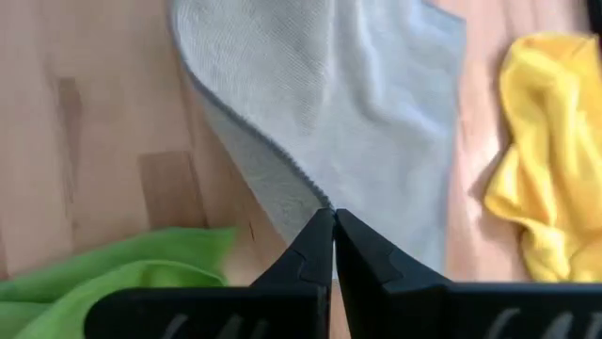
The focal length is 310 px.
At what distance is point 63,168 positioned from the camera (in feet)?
0.704

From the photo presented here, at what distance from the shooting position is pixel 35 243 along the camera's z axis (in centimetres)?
20.7

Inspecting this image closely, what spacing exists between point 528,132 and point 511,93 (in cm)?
4.7

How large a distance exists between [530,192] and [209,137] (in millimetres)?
337

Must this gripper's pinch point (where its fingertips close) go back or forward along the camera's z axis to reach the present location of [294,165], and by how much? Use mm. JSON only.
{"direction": "forward", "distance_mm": 146}

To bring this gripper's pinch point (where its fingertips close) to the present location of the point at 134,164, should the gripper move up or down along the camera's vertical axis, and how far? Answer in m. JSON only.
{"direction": "up", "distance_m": 0.023}

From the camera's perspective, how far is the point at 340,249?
0.087 meters

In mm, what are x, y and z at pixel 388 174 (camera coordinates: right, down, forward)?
(79, 5, 286)

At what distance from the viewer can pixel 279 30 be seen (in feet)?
0.851

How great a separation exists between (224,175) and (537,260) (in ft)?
1.115

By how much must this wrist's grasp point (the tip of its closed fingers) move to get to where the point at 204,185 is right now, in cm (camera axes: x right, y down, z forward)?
(-9.1, -0.6, 13.3)

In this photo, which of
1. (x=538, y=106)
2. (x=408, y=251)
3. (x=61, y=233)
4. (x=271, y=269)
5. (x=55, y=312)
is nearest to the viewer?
(x=271, y=269)

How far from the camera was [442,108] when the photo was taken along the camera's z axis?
0.313 m

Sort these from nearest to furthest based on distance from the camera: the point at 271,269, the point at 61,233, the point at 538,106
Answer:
the point at 271,269 < the point at 61,233 < the point at 538,106

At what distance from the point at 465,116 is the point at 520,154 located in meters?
0.076

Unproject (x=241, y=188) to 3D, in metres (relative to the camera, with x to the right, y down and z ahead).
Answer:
(-0.053, 0.016, 0.251)

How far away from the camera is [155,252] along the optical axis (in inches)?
8.68

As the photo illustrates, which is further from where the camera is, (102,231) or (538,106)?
(538,106)

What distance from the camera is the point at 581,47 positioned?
0.333 meters

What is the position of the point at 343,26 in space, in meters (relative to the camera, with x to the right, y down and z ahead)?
(0.035, -0.131, 0.278)

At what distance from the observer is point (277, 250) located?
256 millimetres

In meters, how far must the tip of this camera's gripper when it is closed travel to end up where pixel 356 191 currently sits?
0.170

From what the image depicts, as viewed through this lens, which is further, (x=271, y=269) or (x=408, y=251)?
(x=408, y=251)

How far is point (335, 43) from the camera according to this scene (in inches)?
10.86

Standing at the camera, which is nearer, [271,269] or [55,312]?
[271,269]

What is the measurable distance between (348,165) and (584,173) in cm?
27.5

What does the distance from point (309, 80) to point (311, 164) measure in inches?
2.87
